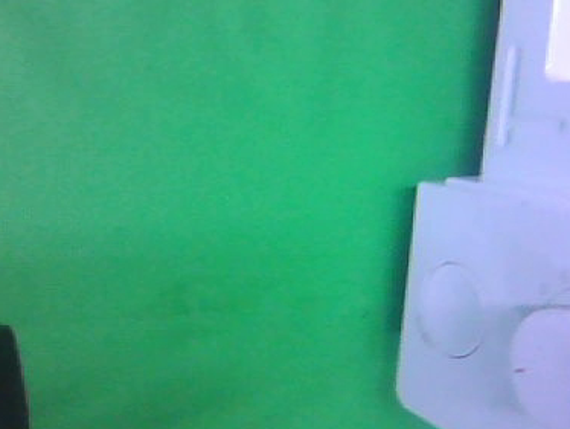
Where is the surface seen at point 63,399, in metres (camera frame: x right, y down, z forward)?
(-0.077, 0.064, 0.272)

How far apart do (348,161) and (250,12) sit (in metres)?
0.07

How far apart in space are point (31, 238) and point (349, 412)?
6.39 inches

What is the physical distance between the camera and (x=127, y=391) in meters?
0.28

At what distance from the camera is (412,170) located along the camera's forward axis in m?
0.33

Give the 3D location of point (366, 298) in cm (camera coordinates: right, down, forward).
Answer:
(3.5, 3.6, 33.1)

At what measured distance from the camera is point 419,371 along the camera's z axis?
302mm

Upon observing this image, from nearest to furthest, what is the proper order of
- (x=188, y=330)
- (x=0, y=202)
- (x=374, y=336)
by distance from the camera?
(x=0, y=202), (x=188, y=330), (x=374, y=336)

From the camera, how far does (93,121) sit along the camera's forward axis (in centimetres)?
25.5

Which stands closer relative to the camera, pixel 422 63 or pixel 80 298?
pixel 80 298

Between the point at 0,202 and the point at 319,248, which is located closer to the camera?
the point at 0,202

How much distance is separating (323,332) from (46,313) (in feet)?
0.38

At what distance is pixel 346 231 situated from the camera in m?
0.32

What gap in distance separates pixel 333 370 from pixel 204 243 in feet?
0.28

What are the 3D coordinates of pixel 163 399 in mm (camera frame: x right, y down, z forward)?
(-45, 69, 292)

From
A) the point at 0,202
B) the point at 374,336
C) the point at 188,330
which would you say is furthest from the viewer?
the point at 374,336

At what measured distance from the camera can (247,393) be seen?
0.31 m

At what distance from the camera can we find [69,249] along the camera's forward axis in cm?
26.1

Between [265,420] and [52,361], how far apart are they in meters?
0.10

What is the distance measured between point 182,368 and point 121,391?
0.079 feet

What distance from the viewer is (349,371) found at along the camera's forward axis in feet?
1.10

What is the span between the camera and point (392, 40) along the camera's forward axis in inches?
12.18
